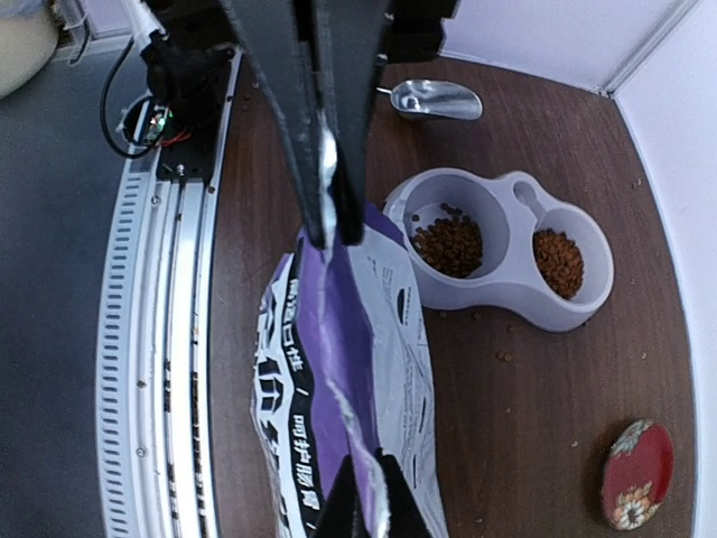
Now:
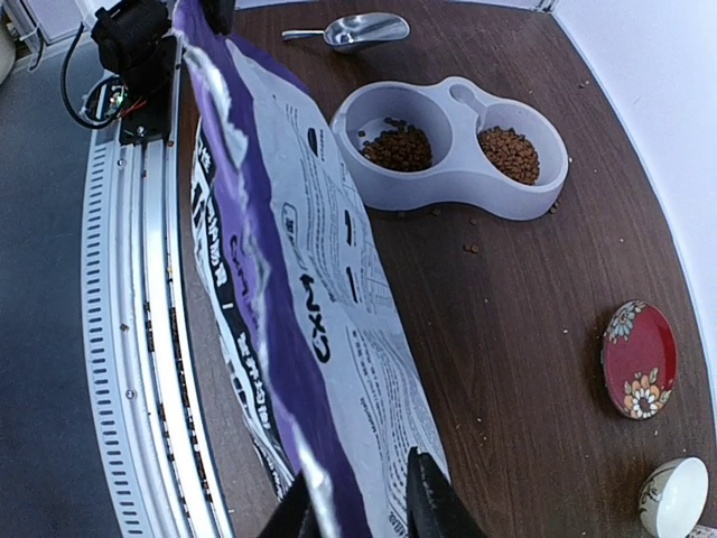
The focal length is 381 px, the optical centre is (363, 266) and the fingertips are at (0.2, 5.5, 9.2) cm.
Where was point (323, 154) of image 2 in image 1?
[407, 316]
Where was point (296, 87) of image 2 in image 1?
[394, 242]
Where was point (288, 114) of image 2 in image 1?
[384, 281]
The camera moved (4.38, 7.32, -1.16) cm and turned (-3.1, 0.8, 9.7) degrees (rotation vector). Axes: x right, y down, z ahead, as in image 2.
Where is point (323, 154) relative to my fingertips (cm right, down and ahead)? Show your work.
Same point in image 1: (407, 316)
Lens distortion: small
Corrected for the turn = (407, 316) rotated by (3.1, -0.8, -9.7) degrees = (407, 288)
Disparity in y = 288 - 154 = 134 px
Pixels from centre = 288 - 266 = 22 px
Depth = (focal length * move down - pixels from centre * move ahead) / disparity = (381 * 7.32 - 22 * (-1.16)) / 134 = (2788.92 - (-25.52)) / 134 = 2814.44 / 134 = 21.0 cm
Right of the camera ~ -2.3 cm
Down from the camera ~ -6.4 cm
Offset = (right, down, depth) - fingertips = (-2.3, -6.4, 21.0) - (0.2, 5.5, 9.2) = (-2.5, -11.9, 11.8) cm
Would closing now pinch that exact spot? no
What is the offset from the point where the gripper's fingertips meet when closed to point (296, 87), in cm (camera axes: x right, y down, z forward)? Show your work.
Same point in image 1: (394, 242)
Lens distortion: too large to triangulate
Depth ~ 19.3 cm
Right of the camera ~ -3.7 cm
Down from the camera ~ -9.9 cm
Offset = (right, down, depth) - fingertips = (-3.7, -9.9, 19.3) - (0.2, 5.5, 9.2) = (-3.9, -15.4, 10.1) cm
Would closing now pinch that exact spot? no
